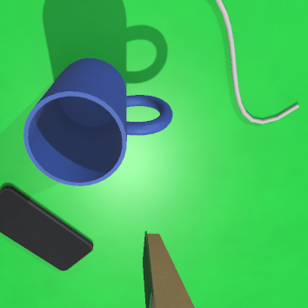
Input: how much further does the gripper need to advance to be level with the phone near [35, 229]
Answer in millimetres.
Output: 217 millimetres
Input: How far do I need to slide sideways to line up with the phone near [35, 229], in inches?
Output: 3.4 inches left
